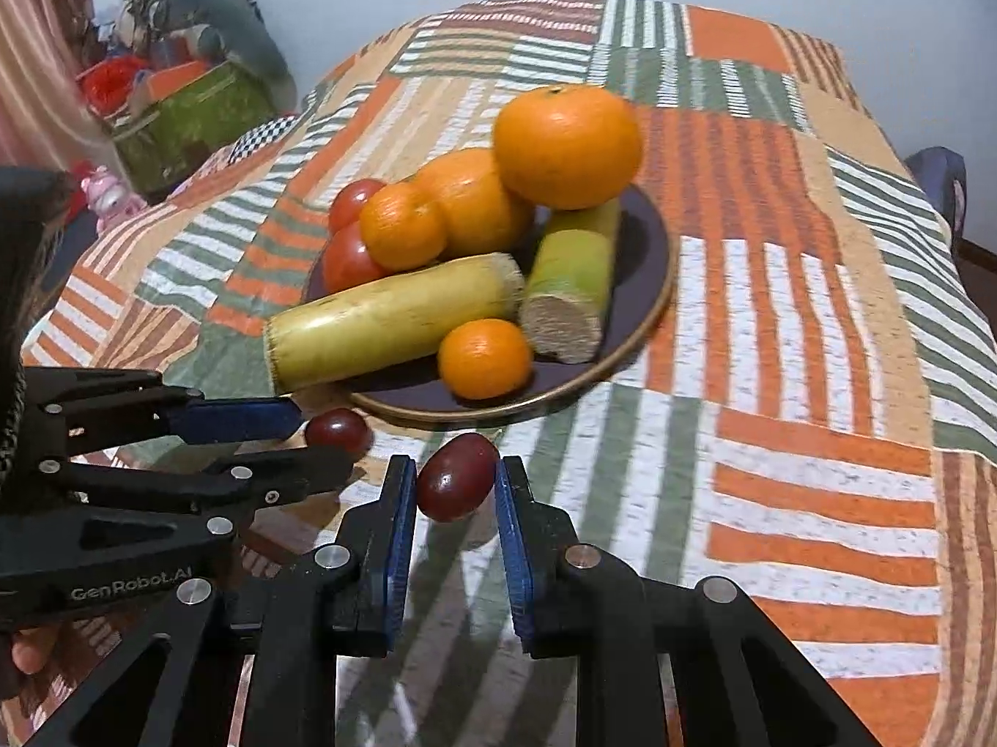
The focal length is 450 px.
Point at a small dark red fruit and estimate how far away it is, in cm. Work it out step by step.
Position in the image: (457, 476)
Edge pixels: (426, 514), (489, 441)
Apparent size = sqrt((489 - 426)^2 + (514 - 441)^2) = 96 px
Actual size ≈ 2.6 cm
Distance from the camera = focal length * actual size / apparent size = 450 * 2.6 / 96 = 12.2 cm
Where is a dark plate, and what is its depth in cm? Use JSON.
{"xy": [409, 393], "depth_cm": 18.4}
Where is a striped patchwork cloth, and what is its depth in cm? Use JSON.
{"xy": [812, 433], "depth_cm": 13.2}
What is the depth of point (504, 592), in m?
0.126
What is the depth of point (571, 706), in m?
0.097
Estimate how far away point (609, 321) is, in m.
0.175
